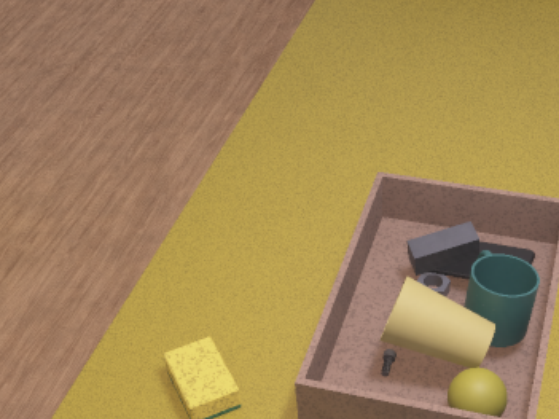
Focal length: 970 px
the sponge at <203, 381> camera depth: 1.11 m
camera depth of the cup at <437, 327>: 1.06 m
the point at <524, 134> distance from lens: 1.48 m
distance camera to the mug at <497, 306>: 1.09 m
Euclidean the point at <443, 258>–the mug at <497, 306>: 0.14 m
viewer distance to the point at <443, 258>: 1.22 m
